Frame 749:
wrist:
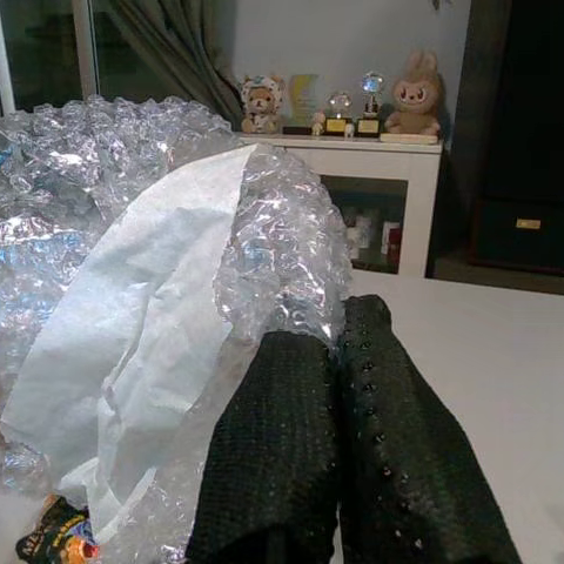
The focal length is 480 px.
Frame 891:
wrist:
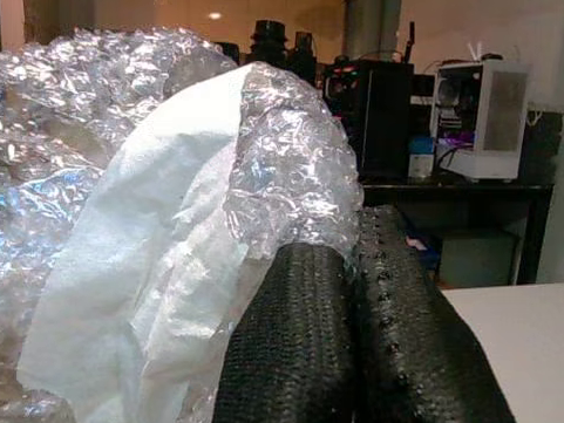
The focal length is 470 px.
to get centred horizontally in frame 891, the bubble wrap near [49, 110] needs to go right.
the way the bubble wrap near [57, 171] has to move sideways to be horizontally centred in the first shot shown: right.
